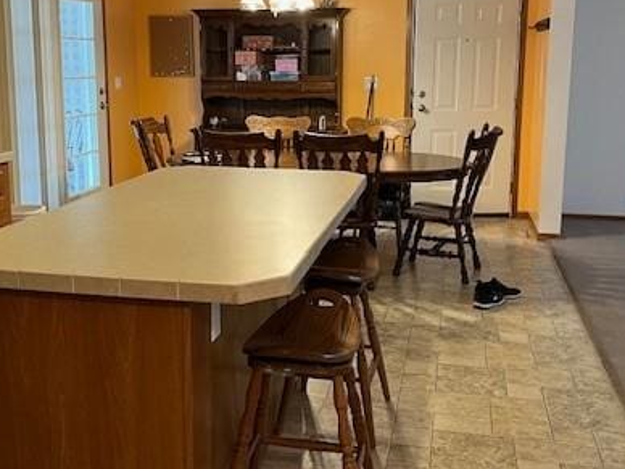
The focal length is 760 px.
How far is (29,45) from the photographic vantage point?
5060 mm

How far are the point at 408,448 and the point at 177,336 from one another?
50.4 inches

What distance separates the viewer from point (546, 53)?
224 inches

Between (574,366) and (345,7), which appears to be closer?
(574,366)

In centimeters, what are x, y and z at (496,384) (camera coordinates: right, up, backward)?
(78, -63, -330)

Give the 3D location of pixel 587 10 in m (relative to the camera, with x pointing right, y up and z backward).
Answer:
(2.25, 1.84, -6.24)

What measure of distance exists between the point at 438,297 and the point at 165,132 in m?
2.11

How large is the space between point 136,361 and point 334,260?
1.10 m

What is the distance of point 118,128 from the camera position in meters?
6.55

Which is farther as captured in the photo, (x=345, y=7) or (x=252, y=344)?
(x=345, y=7)

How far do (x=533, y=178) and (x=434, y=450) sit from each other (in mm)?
3953

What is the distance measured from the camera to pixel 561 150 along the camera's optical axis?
5.77m

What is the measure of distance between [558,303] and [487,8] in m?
2.94

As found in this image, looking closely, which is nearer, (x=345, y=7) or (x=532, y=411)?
(x=532, y=411)

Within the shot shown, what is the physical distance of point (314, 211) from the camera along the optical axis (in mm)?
2363

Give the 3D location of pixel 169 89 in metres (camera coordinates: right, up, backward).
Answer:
(-1.30, 1.32, -6.81)

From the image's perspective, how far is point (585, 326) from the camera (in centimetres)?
403

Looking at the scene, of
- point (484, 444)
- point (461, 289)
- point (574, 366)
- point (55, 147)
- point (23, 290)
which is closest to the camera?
point (23, 290)

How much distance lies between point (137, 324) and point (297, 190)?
1.10m

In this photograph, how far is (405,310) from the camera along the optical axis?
421 centimetres

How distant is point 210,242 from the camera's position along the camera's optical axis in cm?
197

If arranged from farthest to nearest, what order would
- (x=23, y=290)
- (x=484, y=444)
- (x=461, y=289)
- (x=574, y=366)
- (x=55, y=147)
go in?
(x=55, y=147) → (x=461, y=289) → (x=574, y=366) → (x=484, y=444) → (x=23, y=290)

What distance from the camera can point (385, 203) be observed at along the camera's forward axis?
5.78 meters
